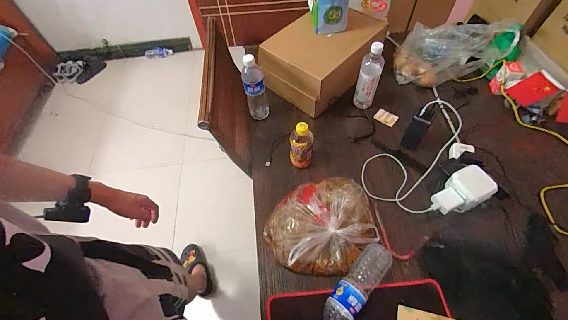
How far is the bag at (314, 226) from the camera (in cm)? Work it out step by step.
Edges: (263, 231), (378, 231)
Actual size ≈ 28.5 cm
Size in the image = 378 - 263 = 115 px
Focal length ≈ 280 px
Distance = focal length · actual size / size in the image = 280 · 28.5 / 115 = 69.4 cm
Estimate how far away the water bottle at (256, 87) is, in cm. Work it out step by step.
Edges: (247, 53), (263, 119)
Actual size ≈ 20.9 cm
Size in the image = √((263 - 247)² + (119 - 53)²) = 68 px
Distance = focal length · actual size / size in the image = 280 · 20.9 / 68 = 86.1 cm
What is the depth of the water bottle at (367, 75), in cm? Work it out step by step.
Edges: (379, 41), (360, 109)
Actual size ≈ 21.8 cm
Size in the image = √((379 - 360)² + (109 - 41)²) = 71 px
Distance = focal length · actual size / size in the image = 280 · 21.8 / 71 = 86.0 cm
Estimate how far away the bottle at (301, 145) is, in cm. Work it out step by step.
Edges: (304, 121), (297, 168)
Actual size ≈ 13.1 cm
Size in the image = √((304 - 297)² + (168 - 121)²) = 48 px
Distance = focal length · actual size / size in the image = 280 · 13.1 / 48 = 76.4 cm
